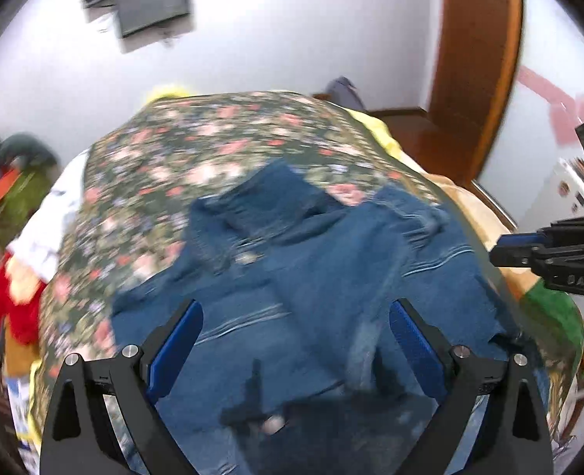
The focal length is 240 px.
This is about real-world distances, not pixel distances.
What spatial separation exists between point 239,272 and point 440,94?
2281 millimetres

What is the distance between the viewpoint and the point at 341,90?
1.332 meters

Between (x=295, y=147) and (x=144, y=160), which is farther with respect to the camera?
(x=144, y=160)

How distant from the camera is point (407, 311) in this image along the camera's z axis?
0.093 meters

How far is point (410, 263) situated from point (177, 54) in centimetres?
146.8

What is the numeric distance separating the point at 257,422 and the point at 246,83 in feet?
5.134

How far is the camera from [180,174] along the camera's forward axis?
41.0cm

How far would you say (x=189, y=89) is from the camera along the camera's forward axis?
3.657 ft

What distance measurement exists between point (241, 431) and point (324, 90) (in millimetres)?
1793

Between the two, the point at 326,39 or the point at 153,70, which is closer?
the point at 153,70

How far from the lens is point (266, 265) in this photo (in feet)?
0.948

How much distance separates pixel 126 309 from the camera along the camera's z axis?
263mm

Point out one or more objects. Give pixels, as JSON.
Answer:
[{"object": "floral bedspread", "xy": [217, 141]}]

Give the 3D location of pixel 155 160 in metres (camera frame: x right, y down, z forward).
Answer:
(-0.330, -0.183, 0.486)

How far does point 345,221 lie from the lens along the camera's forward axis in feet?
0.938

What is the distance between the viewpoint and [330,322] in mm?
222

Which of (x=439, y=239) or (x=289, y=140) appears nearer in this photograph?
(x=439, y=239)

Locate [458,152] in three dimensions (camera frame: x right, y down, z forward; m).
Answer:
(1.333, -0.676, 1.481)
